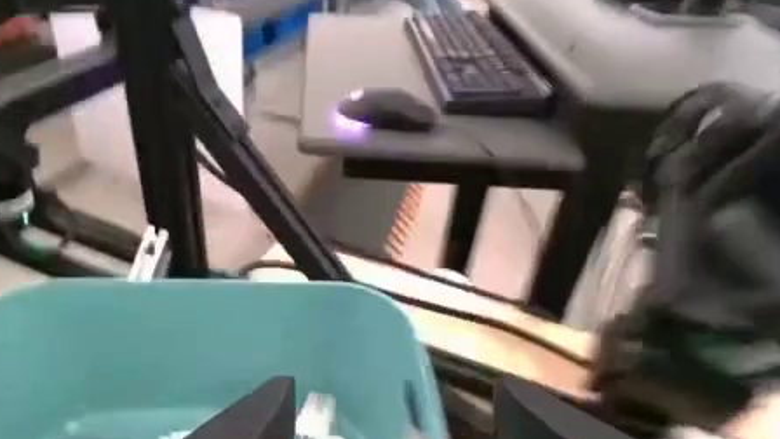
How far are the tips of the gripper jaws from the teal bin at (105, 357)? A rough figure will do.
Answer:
32 cm.
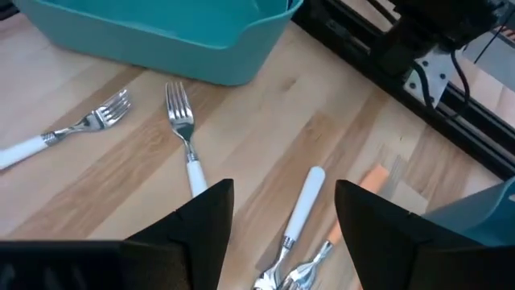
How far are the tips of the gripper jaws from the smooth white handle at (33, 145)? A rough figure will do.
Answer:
24 cm.
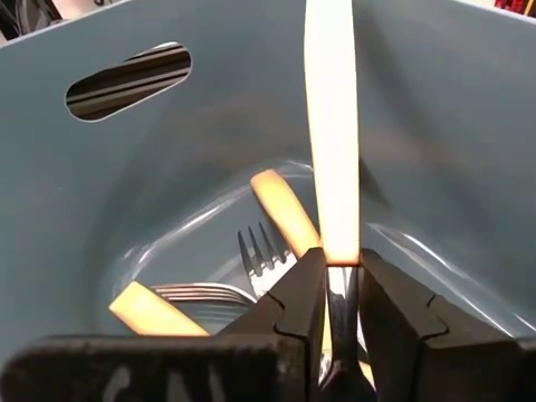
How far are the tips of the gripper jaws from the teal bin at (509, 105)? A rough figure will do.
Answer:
9 cm.
